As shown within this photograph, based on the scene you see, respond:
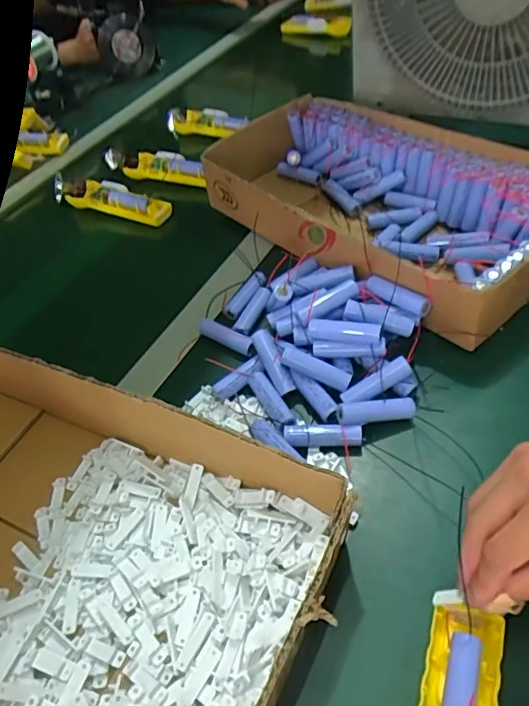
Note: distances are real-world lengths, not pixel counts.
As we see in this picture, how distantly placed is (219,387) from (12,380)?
7.64 inches

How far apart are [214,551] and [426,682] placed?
0.156 meters

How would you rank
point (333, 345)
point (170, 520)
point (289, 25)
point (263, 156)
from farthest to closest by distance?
point (289, 25), point (263, 156), point (333, 345), point (170, 520)

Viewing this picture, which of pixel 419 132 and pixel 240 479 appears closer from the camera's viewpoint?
pixel 240 479

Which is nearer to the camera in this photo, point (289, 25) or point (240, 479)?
point (240, 479)

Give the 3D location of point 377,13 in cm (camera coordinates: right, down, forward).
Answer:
(13.5, -40.5, 63.9)

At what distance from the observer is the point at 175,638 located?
1.149 ft

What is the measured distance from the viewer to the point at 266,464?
381mm

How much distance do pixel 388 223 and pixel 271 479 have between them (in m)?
0.377

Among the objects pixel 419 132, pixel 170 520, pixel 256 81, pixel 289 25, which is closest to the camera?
pixel 170 520

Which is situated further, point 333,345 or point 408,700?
point 333,345

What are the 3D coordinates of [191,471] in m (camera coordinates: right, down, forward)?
(-0.059, 0.096, 0.431)

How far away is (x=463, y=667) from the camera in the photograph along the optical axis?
311mm

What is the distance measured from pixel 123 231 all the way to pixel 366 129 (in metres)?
0.369

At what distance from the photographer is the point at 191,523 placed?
40.6 centimetres

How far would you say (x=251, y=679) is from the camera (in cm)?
32.0

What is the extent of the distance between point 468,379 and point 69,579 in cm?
37.2

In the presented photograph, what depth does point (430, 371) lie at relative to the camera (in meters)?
0.498

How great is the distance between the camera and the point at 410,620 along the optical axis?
36.2 cm

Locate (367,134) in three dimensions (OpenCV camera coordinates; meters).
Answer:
(0.131, -0.278, 0.682)

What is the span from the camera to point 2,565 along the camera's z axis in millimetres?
421

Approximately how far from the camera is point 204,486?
1.395ft

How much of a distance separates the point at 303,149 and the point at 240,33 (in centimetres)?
73.5
